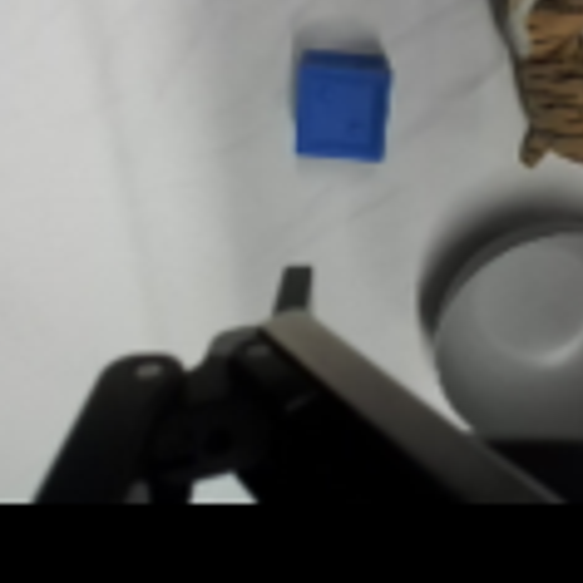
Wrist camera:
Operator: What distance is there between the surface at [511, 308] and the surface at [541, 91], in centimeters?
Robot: About 17.8 centimeters apart.
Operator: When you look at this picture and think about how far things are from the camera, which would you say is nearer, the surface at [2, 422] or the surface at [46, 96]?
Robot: The surface at [46, 96] is closest.
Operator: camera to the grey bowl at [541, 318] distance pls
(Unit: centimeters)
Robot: About 45.5 centimeters.
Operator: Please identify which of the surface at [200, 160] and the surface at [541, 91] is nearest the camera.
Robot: The surface at [541, 91] is in front.
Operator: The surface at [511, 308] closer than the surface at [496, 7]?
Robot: No.
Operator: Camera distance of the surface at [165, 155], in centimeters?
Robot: 42.2 centimeters or so.
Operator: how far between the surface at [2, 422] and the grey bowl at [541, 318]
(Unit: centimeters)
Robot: Straight line: 44.8 centimeters.
